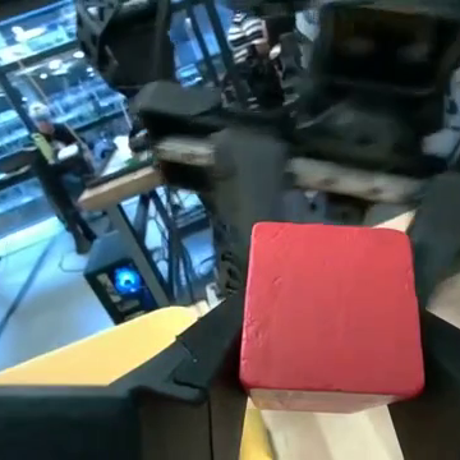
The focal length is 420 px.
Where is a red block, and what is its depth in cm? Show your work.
Pixel: (331, 308)
Edges: (243, 315), (419, 322)
Size in pixels = √((419 − 243)² + (322 − 315)²) = 176 px
Actual size ≈ 3.1 cm
Distance = focal length × actual size / size in pixels = 420 × 3.1 / 176 = 7.4 cm
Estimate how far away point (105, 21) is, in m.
0.367
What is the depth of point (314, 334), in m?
0.072
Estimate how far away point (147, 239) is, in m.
1.980
